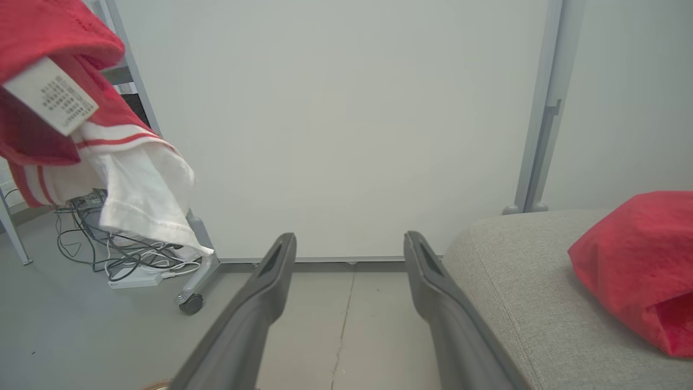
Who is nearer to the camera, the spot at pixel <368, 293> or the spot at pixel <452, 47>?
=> The spot at pixel <452, 47>
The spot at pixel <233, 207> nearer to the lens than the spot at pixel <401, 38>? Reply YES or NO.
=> NO
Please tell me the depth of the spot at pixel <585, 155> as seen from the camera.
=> ~64.3 cm
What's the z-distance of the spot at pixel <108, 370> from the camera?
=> ~62.4 cm
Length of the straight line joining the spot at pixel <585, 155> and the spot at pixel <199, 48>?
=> ~97.1 cm
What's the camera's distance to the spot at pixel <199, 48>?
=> ~61.2 cm
